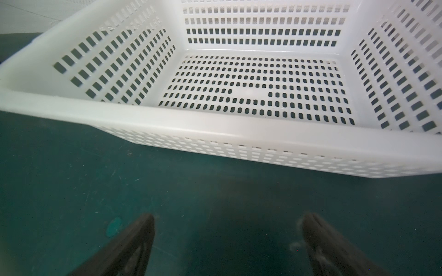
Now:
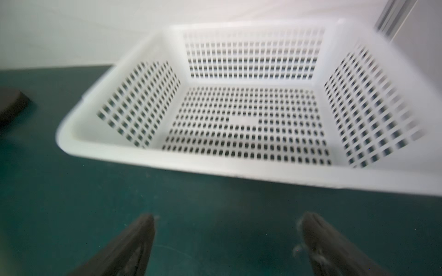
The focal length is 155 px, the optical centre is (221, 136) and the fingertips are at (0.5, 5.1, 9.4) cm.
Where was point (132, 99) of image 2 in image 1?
[109, 55]
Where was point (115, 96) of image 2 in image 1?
[83, 46]
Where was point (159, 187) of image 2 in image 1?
[143, 168]
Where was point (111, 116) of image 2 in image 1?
[75, 71]
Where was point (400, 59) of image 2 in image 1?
out of view
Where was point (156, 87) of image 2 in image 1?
[143, 46]
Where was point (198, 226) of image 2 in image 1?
[188, 219]
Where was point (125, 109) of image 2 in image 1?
[98, 66]
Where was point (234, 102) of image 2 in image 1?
[239, 72]
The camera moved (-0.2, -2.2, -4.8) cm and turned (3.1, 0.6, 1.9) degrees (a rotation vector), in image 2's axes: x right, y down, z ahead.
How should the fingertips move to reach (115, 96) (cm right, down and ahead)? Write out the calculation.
In image 1: (83, 46)
Lens distortion: small
Without the rotation = (83, 46) rotated by (-3.1, -0.6, -1.9) degrees = (81, 61)
Shift in y = 61 - 96 = -35 px
Pixels from centre = 61 - 136 = -75 px
Depth = (focal length · move down - pixels from centre · move ahead) / shift = (155 · (-2.2) - (-75) · (-4.8)) / (-35) = (-341 - 360) / (-35) = -701 / (-35) = 20.0 cm
Right of the camera ≈ -13.7 cm
Down from the camera ≈ -4.9 cm
Offset = (right, down, depth) - fingertips = (-13.7, -4.9, 20.0) - (0.5, 5.1, 9.4) = (-14.2, -10.0, 10.6) cm
Would closing now pinch that exact spot? no
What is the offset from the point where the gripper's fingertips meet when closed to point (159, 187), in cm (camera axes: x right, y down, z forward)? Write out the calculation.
In image 1: (143, 168)
Lens distortion: small
Without the rotation = (143, 168) rotated by (-3.1, -0.6, -1.9) degrees = (141, 180)
Shift in x = 141 - 159 = -18 px
Pixels from centre = 141 - 221 = -80 px
Depth = (focal length · move right - pixels from centre · move ahead) / shift = (155 · (-0.2) - (-80) · (-4.8)) / (-18) = (-31 - 384) / (-18) = -415 / (-18) = 23.1 cm
Right of the camera ≈ -9.2 cm
Down from the camera ≈ 7.1 cm
Offset = (right, down, depth) - fingertips = (-9.2, 7.1, 23.1) - (0.5, 5.1, 9.4) = (-9.7, 2.0, 13.7) cm
Would closing now pinch that exact spot? no
